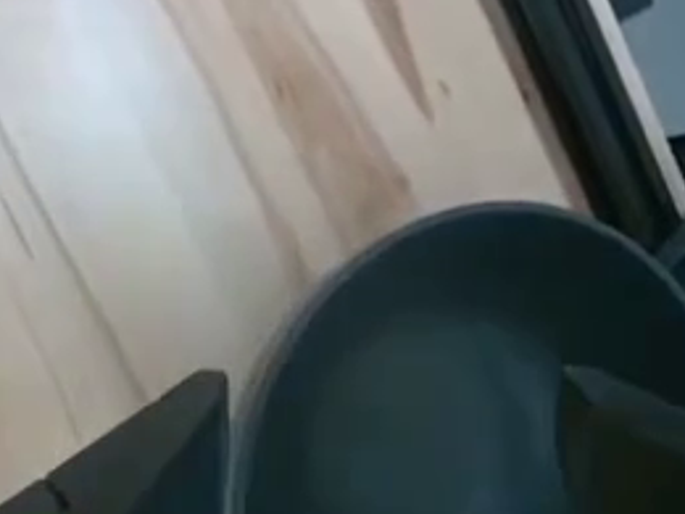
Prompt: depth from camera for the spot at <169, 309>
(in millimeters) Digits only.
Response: 261

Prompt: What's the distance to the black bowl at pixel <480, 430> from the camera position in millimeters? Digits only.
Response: 277

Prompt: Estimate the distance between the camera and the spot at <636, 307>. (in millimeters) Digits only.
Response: 249

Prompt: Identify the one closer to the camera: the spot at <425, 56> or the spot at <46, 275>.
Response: spot at <46, 275>

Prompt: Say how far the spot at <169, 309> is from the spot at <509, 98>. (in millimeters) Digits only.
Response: 142

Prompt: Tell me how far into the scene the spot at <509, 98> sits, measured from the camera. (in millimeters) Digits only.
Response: 309

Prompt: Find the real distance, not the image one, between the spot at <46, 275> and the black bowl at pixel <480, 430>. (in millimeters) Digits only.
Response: 143

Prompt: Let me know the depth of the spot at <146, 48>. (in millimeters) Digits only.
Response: 260

